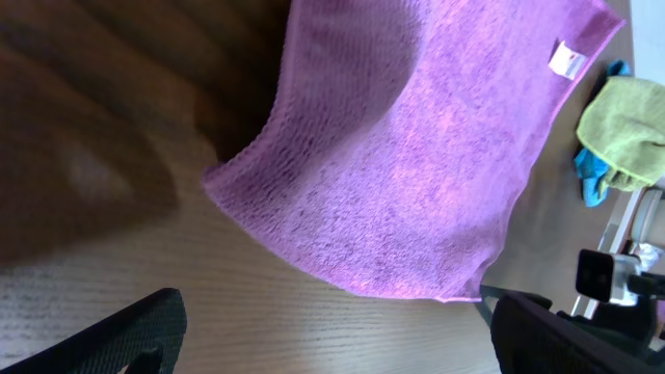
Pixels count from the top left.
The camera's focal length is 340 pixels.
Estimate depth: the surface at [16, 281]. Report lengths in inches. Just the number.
4
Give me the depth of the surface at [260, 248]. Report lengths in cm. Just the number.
15
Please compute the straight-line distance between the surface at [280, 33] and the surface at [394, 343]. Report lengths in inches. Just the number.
9
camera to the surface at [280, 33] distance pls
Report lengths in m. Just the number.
0.13
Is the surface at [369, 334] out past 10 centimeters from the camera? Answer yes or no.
Yes
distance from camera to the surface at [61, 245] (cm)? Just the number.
10
